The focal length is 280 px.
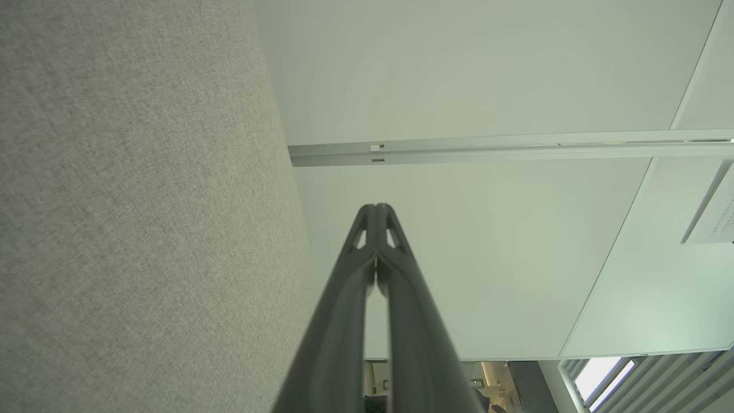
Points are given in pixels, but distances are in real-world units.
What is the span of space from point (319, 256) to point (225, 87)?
74.5 centimetres

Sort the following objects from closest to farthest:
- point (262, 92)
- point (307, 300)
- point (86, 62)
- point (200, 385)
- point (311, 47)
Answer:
point (86, 62) → point (200, 385) → point (262, 92) → point (307, 300) → point (311, 47)

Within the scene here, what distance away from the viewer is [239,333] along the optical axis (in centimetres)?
25.3

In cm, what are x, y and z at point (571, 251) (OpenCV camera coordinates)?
(62.2, 17.6, 84.8)

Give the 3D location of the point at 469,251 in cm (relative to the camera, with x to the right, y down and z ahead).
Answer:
(31.9, 17.9, 88.3)

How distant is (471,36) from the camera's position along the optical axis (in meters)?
0.580

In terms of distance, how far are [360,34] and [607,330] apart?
1.321 m

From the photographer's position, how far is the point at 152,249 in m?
0.166

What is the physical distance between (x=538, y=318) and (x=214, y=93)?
3.890 feet

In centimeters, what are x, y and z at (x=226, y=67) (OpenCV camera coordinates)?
(-12.7, -11.4, 24.5)

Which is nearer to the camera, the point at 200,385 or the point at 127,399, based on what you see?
the point at 127,399

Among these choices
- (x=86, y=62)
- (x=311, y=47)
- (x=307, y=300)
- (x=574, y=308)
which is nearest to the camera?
(x=86, y=62)

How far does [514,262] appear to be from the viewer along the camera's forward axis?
0.888m

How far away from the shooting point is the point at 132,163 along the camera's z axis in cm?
15.4

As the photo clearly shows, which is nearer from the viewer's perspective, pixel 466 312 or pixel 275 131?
pixel 275 131

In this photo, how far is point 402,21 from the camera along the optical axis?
0.575 metres

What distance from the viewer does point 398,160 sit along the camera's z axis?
29.04 inches

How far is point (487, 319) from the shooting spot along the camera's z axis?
1.002m

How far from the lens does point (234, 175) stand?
0.831ft

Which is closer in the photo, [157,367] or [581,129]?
[157,367]

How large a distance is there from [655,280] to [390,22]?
1166 millimetres

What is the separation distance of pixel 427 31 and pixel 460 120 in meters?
0.211

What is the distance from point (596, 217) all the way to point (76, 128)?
1038 millimetres
